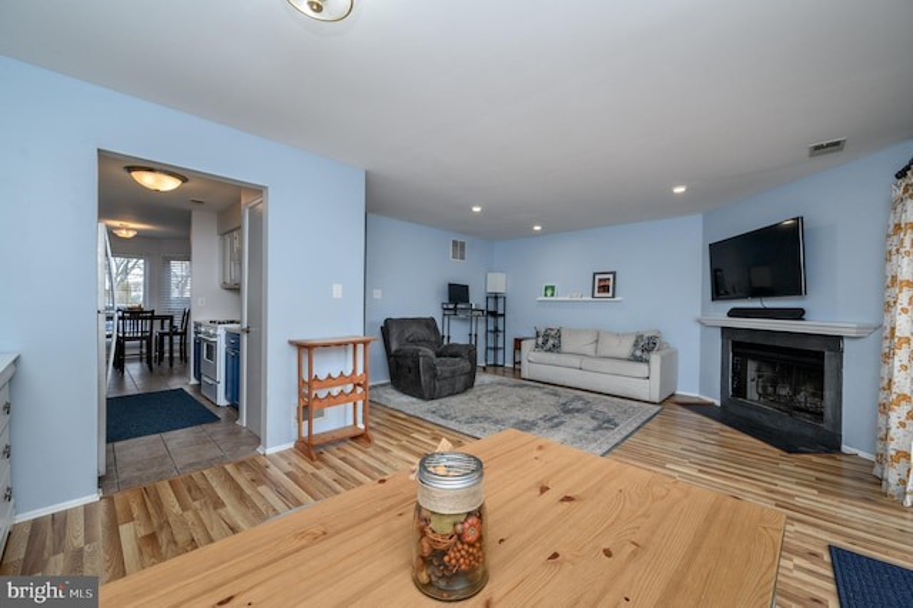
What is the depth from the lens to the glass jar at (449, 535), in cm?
65.3
